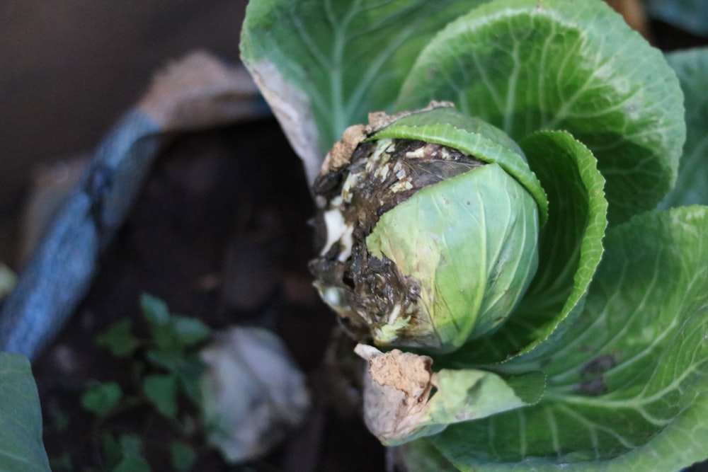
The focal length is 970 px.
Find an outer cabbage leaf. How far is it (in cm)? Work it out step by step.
Position in the image: (555, 252)
Opposite edges: (517, 360), (585, 148)
Span in pixels = sqrt((585 - 517)**2 + (360 - 148)**2) = 223 px
Physical span ~ 11.0 cm
Depth = focal length * physical span / span in pixels = 970 * 11.0 / 223 = 47.8 cm
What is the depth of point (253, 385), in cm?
59.4
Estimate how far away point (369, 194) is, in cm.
44.0
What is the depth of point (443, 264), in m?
0.418
